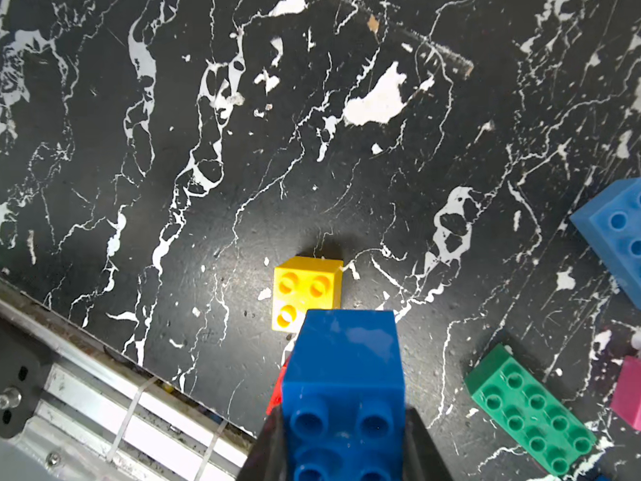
How wide is the green brick at x=527, y=416, so I know how far to open the claw, in centimetres? A rough figure will do. -> 3 centimeters
How far away does the dark blue lego brick at x=345, y=396 sit from the point where this was shot, in centimetres? A rough figure will do. -> 8 centimeters
Taking depth into account, what's the distance between the yellow brick at x=302, y=286 and the green brick at x=527, y=416, in centimetres? A rough figure will do. -> 14 centimeters
The green brick at x=527, y=416 — depth, in centimetres? A rough figure will do. -> 18 centimeters
